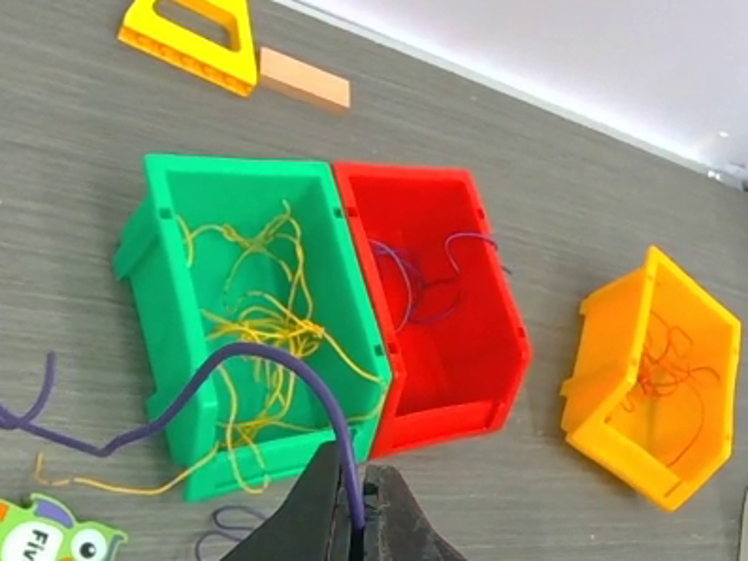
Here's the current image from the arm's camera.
Which object lies further away from the lens, the wooden block or the yellow bin?
[1] the yellow bin
[2] the wooden block
1
Any idea how wide the yellow bin is?
[1] 157 mm
[2] 285 mm
1
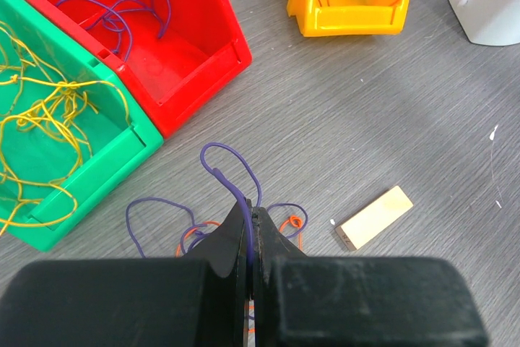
Any idea how wide the small wooden block is?
[1] 7 mm
[2] 13 mm
[3] 24 mm
[4] 4 mm
3
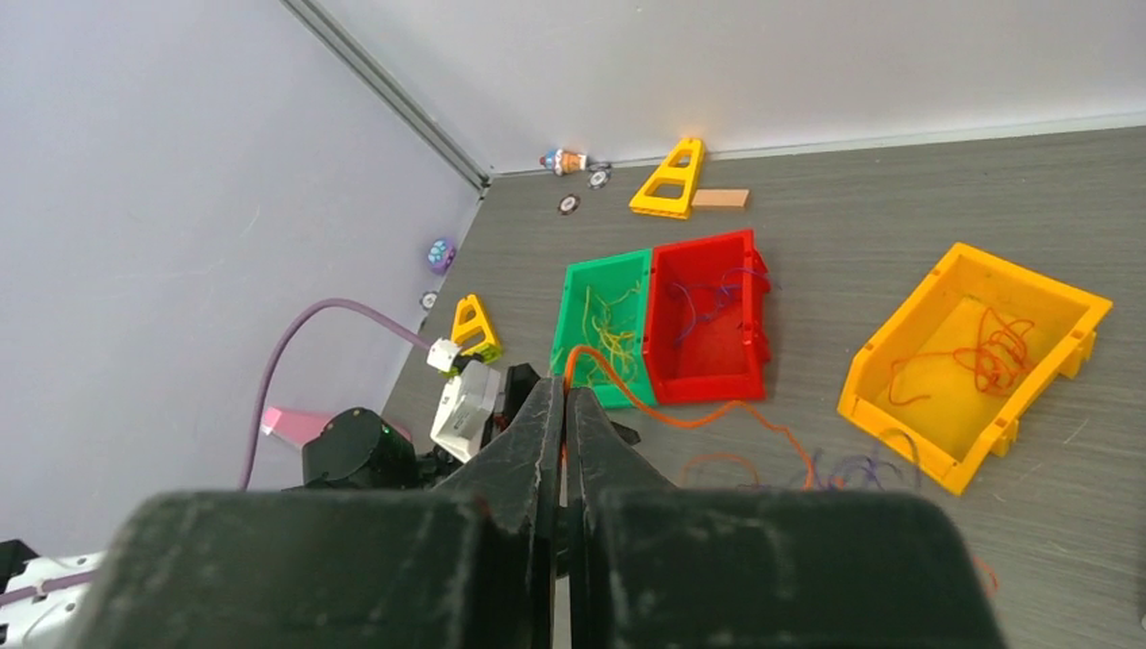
Any idea how wide the red bin is?
[1] 212 mm
[2] 43 mm
[3] 124 mm
[4] 73 mm
3
